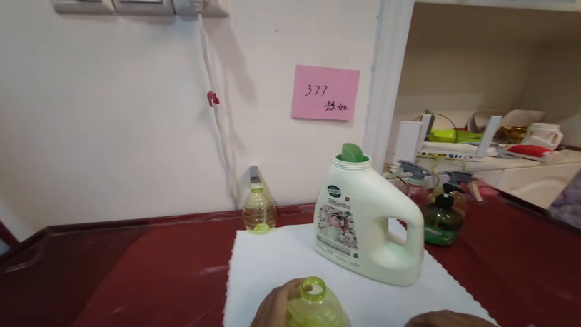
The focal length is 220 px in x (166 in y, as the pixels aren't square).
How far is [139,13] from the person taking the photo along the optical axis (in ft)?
1.190

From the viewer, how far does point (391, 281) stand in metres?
0.372

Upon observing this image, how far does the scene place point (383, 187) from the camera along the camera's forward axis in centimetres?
32.1

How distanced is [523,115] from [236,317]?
1292 millimetres

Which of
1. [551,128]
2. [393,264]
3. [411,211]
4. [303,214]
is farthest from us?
[551,128]

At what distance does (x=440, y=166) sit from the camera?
68.1 centimetres

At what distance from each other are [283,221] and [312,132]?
11.39 inches

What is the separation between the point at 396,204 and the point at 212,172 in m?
0.398

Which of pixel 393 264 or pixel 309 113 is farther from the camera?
pixel 309 113

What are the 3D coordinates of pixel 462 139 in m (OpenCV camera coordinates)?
(0.653, -0.123, 0.826)

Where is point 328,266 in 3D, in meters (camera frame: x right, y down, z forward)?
(0.068, 0.244, 0.411)

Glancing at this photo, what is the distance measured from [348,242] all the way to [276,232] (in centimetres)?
18.8

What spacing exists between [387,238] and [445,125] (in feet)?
2.604

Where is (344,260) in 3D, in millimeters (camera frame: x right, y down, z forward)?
(95, 221, 395)

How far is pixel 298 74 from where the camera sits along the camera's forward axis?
0.445 m

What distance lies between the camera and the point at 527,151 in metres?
0.748

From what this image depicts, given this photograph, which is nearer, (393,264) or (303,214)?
(393,264)

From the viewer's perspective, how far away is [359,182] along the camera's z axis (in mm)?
325

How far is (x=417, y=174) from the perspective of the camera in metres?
0.493

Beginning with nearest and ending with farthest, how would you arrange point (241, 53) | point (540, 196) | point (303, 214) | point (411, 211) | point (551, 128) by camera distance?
point (411, 211)
point (241, 53)
point (303, 214)
point (551, 128)
point (540, 196)

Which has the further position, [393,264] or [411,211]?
[393,264]

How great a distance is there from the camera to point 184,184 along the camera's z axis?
1.771 feet

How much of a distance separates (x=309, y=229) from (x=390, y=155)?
14.35 inches
